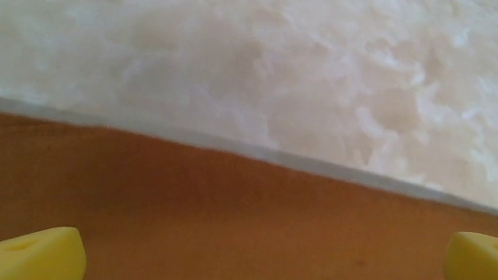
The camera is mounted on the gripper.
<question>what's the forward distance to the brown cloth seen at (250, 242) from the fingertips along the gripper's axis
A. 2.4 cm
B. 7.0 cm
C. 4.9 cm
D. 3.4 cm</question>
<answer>B</answer>
